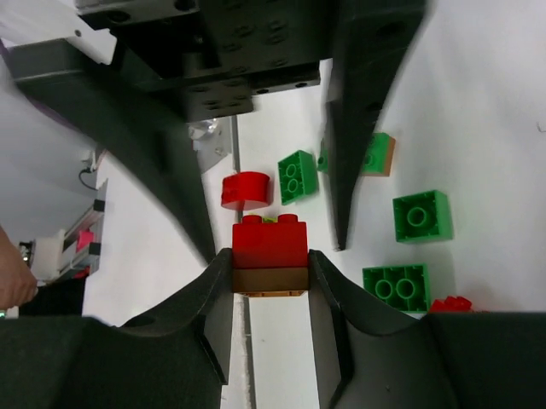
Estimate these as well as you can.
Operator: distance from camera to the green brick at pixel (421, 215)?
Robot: 229 mm
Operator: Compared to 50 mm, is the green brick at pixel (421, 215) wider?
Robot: no
